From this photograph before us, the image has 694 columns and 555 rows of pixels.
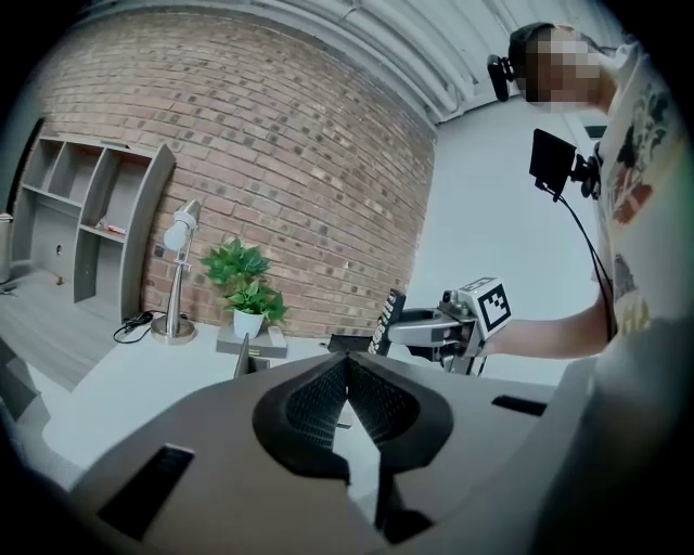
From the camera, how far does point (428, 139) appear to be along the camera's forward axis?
1.06 meters

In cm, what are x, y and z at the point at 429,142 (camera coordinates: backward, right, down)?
(-106.7, 70.6, -111.9)

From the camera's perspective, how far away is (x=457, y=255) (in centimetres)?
88.3

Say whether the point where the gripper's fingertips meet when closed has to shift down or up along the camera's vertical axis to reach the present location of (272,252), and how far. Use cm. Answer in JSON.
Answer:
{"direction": "up", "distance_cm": 14.8}

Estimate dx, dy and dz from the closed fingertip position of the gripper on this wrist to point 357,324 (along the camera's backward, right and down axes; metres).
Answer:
(-0.809, 0.057, 0.233)

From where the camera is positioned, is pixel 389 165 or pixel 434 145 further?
pixel 434 145

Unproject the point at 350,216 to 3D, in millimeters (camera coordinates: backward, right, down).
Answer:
(-794, 24, -296)

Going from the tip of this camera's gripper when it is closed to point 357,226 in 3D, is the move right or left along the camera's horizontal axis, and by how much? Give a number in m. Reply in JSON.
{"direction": "right", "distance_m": 0.050}

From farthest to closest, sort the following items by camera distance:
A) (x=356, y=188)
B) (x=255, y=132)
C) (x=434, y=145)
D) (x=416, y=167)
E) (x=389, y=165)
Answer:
(x=434, y=145) → (x=416, y=167) → (x=389, y=165) → (x=356, y=188) → (x=255, y=132)

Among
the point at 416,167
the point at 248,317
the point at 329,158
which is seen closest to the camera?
the point at 248,317

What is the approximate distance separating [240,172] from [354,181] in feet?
1.73

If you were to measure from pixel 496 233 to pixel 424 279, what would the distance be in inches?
20.27

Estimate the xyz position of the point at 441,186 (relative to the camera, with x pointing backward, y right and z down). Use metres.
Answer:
(-1.037, 0.716, -0.660)

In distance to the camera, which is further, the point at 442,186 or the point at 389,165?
the point at 442,186

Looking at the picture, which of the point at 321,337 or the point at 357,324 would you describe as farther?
the point at 357,324

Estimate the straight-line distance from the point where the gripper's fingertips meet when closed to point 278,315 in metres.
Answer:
0.48

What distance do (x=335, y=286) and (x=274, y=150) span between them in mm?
681

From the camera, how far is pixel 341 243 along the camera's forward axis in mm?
787

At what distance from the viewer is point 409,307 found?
1069 mm

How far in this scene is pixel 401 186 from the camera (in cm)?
94.8

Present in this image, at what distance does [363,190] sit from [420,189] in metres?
0.53

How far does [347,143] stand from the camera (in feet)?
2.35

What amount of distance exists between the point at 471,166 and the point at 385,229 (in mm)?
824

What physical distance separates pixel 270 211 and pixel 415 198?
93.9 centimetres

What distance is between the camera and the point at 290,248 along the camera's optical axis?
666 millimetres

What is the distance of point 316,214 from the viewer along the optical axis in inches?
27.62

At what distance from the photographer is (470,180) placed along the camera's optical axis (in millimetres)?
866
